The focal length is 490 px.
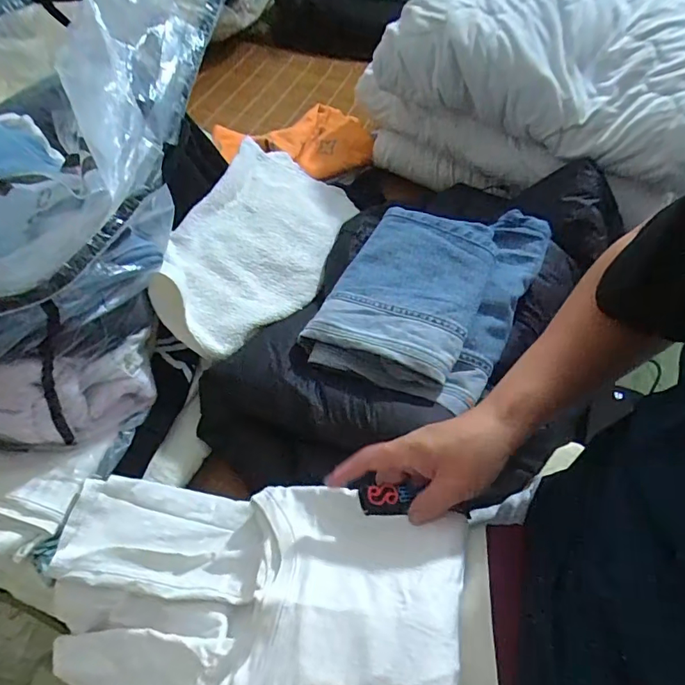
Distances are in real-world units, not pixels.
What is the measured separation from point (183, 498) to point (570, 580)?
0.350 metres

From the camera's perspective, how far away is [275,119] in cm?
97.7

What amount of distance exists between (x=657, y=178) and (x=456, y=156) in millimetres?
270

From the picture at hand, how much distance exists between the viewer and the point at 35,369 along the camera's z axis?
0.412m

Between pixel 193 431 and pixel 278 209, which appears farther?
pixel 278 209

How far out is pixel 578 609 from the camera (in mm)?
325

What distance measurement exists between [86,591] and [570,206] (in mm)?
662

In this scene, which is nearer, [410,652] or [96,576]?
[410,652]

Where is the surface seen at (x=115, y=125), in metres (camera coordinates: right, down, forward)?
(-0.134, -0.129, 0.287)

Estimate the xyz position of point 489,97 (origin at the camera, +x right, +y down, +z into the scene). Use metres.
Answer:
(0.196, -0.327, 0.651)

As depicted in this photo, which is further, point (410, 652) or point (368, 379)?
point (368, 379)

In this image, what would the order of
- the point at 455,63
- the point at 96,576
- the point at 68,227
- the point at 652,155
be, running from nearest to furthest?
the point at 68,227, the point at 96,576, the point at 652,155, the point at 455,63

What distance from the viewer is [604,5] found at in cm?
70.4

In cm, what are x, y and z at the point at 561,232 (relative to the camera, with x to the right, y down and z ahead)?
(26.8, -13.6, 60.1)

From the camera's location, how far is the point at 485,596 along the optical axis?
353 millimetres

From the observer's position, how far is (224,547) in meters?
0.463

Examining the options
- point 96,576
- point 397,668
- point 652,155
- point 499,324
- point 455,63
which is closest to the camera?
point 397,668

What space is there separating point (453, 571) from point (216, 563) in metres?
0.225

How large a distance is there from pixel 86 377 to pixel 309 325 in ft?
0.742

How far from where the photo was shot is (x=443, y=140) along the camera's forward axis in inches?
28.64

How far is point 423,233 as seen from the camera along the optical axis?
575 mm

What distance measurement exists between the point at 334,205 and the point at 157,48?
0.395 metres

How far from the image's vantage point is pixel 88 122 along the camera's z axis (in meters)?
0.275
